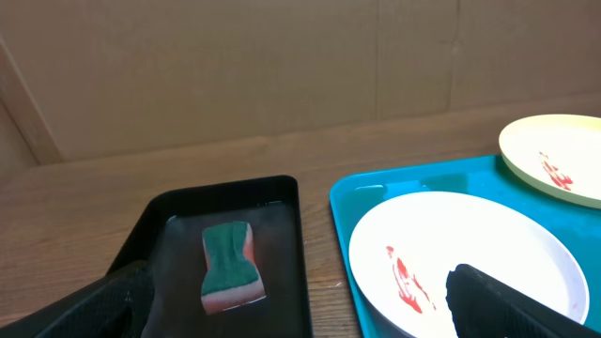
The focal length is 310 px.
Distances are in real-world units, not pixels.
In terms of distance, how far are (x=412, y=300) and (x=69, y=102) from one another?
2.205 feet

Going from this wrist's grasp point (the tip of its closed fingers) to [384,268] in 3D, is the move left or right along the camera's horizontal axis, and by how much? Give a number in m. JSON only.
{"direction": "right", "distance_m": 0.080}

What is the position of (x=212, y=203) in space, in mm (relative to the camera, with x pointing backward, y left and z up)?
(-397, 116, -43)

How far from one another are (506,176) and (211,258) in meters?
0.378

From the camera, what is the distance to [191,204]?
1.297 ft

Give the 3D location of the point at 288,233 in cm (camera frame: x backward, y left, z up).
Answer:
(-35.4, 1.5, -7.4)

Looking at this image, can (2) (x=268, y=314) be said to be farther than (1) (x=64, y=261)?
No

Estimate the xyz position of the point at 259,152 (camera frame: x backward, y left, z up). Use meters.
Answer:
(-0.553, 0.076, 0.031)

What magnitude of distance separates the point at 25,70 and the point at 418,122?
2.390 feet

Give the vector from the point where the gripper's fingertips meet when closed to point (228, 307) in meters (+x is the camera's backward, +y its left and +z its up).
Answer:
(-0.179, 0.065, -0.091)

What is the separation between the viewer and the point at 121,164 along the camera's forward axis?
22.94 inches

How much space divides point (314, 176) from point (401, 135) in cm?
19.3

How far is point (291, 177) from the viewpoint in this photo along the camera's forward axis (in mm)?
380

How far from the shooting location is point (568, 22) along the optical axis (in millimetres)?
540

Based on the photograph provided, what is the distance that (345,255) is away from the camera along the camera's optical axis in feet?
0.988

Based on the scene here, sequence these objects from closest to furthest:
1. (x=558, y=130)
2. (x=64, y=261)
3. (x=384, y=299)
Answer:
(x=384, y=299) < (x=64, y=261) < (x=558, y=130)

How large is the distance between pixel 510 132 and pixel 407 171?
6.19 inches

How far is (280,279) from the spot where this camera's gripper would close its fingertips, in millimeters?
218

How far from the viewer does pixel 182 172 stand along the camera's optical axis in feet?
1.721

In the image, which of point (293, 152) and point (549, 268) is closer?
point (549, 268)

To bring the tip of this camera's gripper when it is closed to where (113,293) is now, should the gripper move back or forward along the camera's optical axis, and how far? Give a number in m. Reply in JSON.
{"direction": "back", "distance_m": 0.020}

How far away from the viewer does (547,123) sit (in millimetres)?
435

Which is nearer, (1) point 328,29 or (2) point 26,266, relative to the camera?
(2) point 26,266

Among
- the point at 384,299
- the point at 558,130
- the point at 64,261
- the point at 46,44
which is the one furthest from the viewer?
the point at 46,44

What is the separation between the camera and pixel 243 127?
0.616 meters

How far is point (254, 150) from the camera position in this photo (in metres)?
0.564

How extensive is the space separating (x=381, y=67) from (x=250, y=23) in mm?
250
